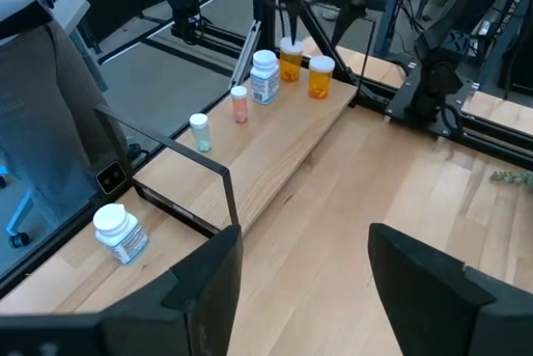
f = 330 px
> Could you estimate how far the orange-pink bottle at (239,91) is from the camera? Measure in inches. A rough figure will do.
About 22 inches.
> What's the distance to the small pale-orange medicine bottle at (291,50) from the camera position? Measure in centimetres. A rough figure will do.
Roughly 62 centimetres.
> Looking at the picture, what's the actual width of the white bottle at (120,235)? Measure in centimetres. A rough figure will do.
About 5 centimetres.
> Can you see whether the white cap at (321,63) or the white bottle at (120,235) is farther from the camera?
The white cap is more distant.
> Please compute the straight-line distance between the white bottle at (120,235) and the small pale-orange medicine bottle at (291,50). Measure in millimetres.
The distance is about 434 millimetres.
